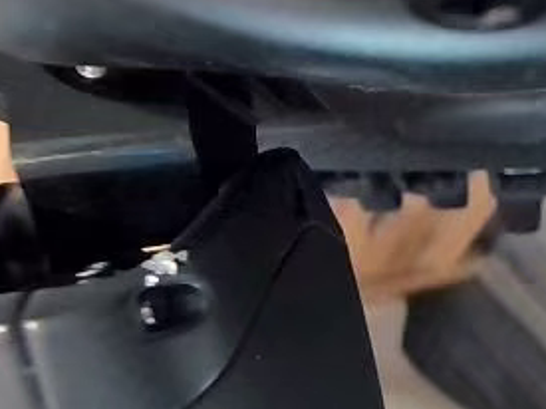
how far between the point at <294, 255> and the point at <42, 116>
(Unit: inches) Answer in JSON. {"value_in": 1.2}
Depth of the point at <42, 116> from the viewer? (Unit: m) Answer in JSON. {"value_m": 0.071}
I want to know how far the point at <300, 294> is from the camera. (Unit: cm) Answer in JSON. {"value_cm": 6.9}
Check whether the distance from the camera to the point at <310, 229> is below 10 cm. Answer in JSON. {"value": true}
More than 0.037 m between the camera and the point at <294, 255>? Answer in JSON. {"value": true}
